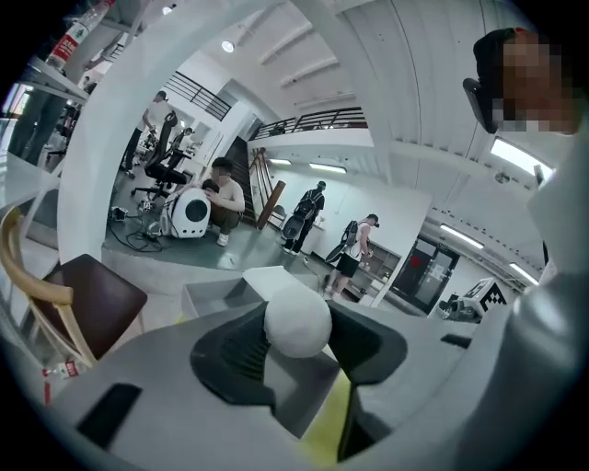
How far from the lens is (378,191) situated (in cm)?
296.2

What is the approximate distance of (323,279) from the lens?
2.346m

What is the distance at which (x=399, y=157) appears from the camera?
6.611 feet

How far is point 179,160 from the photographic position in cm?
134.0

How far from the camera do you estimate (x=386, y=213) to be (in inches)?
109.20

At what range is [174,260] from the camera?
0.804 m

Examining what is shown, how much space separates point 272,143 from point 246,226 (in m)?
3.016

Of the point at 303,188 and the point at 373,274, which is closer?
the point at 373,274

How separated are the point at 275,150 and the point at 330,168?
2078mm

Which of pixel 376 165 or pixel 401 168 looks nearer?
pixel 401 168

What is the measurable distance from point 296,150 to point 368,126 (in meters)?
2.418

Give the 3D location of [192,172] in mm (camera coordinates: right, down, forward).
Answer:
(-2227, -1323, 2447)

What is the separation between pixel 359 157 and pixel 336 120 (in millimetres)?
1234

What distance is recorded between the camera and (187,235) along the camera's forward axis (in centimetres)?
95.4

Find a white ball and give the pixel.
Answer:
(298, 321)

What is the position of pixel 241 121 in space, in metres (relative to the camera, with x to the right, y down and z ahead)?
(-0.992, -2.040, 2.027)

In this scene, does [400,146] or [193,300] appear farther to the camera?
[400,146]

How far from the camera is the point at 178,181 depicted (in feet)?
4.562
